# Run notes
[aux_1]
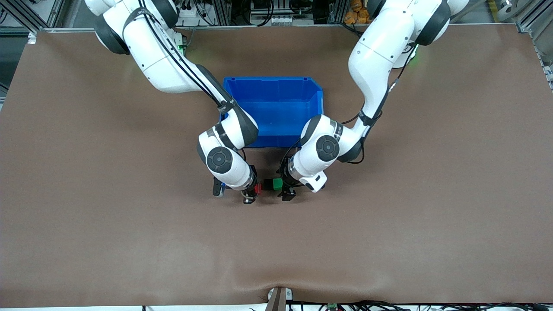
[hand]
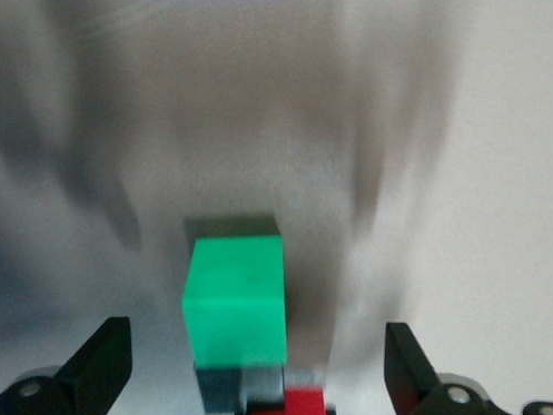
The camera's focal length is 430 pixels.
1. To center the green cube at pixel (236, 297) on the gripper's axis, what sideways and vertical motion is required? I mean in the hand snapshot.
0.6 centimetres left and 2.6 centimetres up in the end effector's frame.
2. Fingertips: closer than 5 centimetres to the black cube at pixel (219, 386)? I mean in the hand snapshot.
Yes
